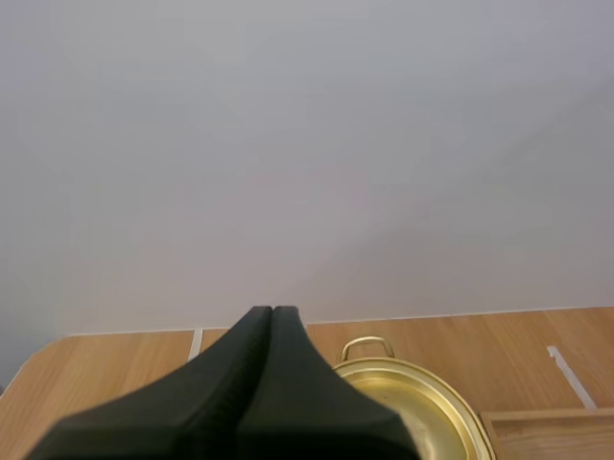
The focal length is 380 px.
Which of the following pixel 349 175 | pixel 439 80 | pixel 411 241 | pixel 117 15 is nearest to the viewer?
pixel 117 15

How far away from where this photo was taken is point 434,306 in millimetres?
501

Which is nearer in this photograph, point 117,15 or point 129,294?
point 117,15

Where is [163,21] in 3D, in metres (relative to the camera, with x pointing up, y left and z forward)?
(0.165, 0.119, 0.294)

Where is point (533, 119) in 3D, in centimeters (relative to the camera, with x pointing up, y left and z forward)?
(10.5, -21.0, 35.3)

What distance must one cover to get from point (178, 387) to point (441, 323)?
49.0 centimetres

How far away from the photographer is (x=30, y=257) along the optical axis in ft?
1.409

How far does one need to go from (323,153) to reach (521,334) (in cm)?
35.3

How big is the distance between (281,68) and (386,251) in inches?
9.25

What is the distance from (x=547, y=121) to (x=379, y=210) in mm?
182

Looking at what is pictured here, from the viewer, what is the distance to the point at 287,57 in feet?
1.026

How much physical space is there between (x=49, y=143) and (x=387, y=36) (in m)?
0.324

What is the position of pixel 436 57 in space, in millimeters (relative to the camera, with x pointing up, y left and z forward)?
(147, -105, 318)

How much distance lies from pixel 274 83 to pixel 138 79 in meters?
0.117

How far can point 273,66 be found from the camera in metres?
0.317

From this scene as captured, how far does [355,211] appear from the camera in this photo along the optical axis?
0.408 metres

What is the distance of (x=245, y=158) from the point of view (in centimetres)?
36.6

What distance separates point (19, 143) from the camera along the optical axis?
34.9 cm

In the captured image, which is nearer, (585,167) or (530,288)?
(585,167)

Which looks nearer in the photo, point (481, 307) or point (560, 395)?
point (560, 395)

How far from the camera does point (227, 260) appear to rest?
1.451 feet

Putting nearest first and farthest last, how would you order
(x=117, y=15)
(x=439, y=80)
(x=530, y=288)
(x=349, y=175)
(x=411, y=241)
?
(x=117, y=15), (x=439, y=80), (x=349, y=175), (x=411, y=241), (x=530, y=288)

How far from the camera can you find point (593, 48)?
318 mm
